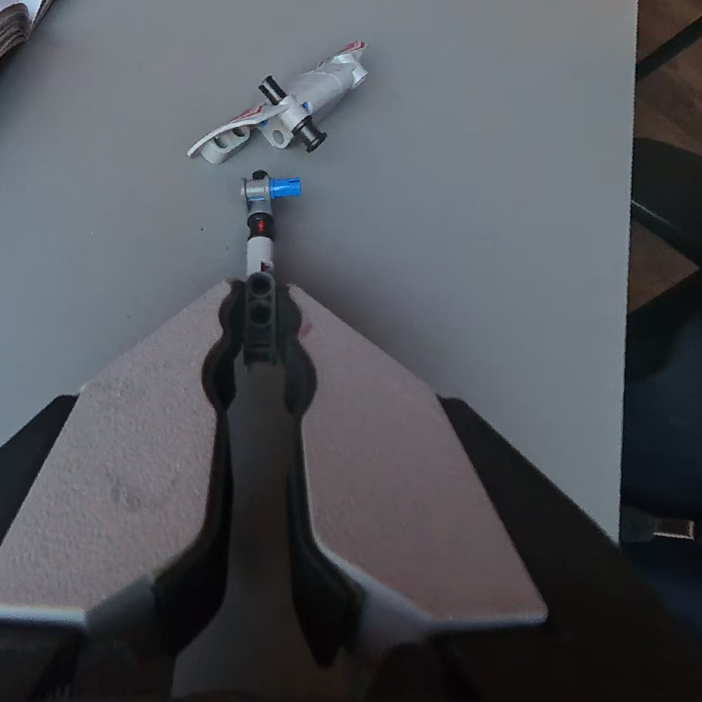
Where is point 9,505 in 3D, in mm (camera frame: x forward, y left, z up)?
(71, 45, -20)

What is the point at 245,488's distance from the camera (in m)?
0.151

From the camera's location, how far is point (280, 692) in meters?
0.142

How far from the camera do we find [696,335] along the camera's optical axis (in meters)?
0.331

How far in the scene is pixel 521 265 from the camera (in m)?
0.233

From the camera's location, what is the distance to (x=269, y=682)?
141 mm

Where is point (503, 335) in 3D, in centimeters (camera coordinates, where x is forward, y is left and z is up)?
(21.7, -5.2, 0.5)

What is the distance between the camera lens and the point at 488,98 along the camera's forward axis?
0.255 meters

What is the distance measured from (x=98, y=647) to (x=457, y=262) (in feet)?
0.597

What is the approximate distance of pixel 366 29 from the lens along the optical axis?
0.752ft

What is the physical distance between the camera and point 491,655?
64 mm

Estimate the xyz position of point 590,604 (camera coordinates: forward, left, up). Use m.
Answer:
(0.071, -0.026, -0.028)

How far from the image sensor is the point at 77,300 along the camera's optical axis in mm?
141
